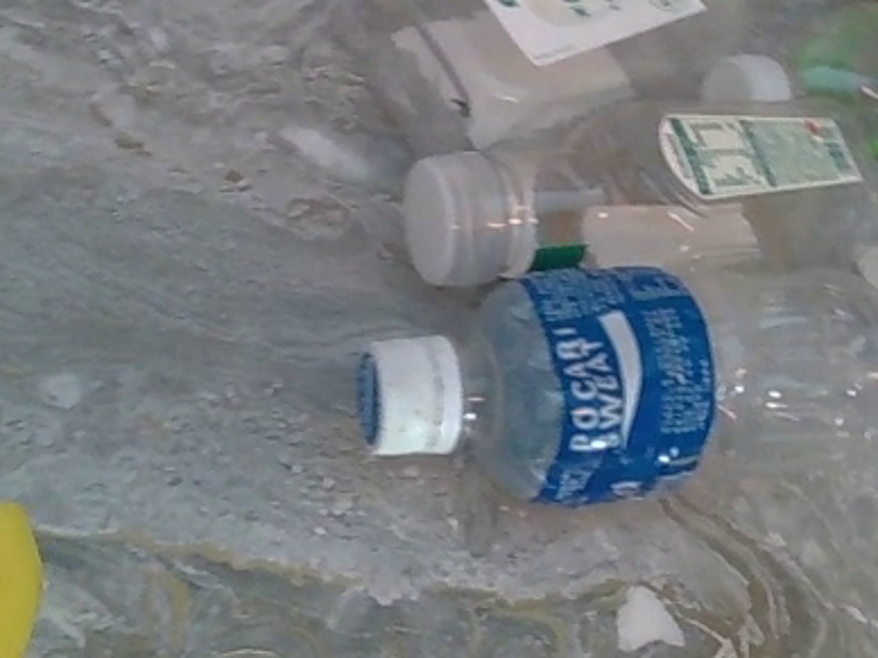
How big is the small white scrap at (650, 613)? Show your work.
Real span ≈ 1.5 cm
Opposite edges: (650, 589), (650, 645)
Apparent span = 645 - 589 = 56 px
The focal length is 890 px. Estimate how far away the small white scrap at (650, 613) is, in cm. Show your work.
Distance from the camera = focal length * real span / apparent span = 890 * 1.5 / 56 = 23.8 cm
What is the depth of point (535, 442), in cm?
22.5
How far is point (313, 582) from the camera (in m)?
0.24
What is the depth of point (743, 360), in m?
0.24
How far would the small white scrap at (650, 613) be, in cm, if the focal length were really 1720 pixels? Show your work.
Distance from the camera = focal length * real span / apparent span = 1720 * 1.5 / 56 = 46.1 cm
